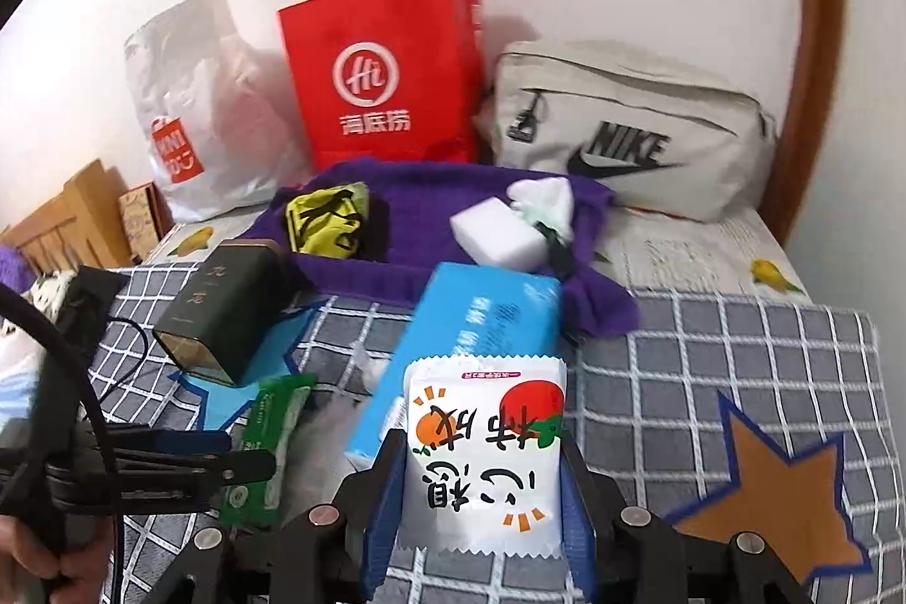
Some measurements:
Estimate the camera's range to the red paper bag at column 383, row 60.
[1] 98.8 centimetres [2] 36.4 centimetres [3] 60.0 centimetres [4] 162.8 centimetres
[2]
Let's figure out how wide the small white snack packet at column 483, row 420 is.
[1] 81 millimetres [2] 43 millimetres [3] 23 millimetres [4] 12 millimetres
[2]
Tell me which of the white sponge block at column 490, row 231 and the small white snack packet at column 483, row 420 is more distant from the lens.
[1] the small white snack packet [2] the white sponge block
[2]
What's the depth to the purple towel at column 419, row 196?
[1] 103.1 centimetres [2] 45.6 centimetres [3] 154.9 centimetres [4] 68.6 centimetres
[2]
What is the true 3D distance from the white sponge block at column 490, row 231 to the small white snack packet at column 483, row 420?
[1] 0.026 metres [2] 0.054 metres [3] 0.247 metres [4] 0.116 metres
[3]
